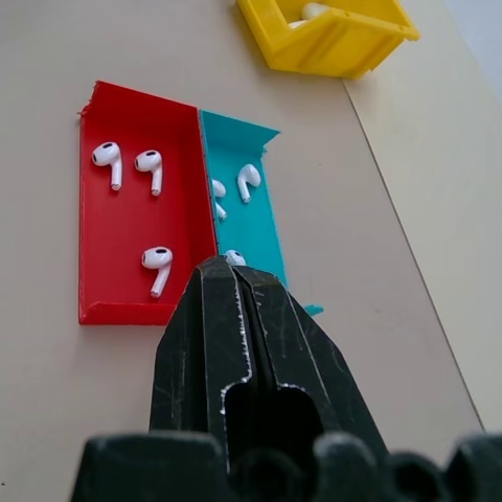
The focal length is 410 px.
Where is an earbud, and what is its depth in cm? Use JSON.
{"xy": [157, 258], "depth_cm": 24.8}
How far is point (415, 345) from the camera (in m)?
0.339
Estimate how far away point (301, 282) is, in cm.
31.0
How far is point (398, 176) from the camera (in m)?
0.441
